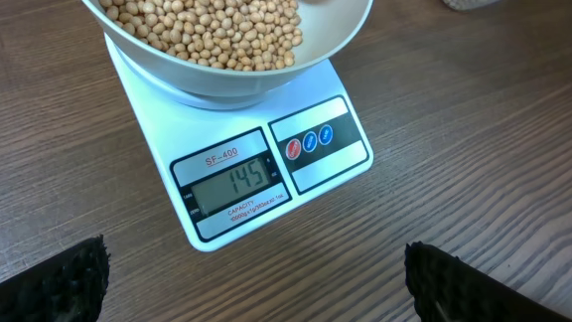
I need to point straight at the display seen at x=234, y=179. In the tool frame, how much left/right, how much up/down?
Left by 2.0 cm; down by 4.4 cm
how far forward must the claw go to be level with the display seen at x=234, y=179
11.3 cm
